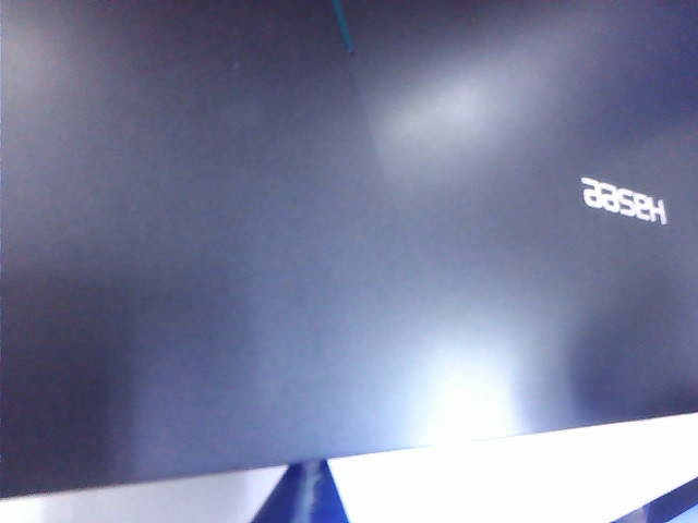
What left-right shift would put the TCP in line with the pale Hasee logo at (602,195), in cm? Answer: 8.8 cm right
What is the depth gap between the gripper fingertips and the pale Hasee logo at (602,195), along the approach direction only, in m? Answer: 0.088 m
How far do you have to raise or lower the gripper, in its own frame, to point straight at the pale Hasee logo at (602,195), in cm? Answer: 2.0 cm up
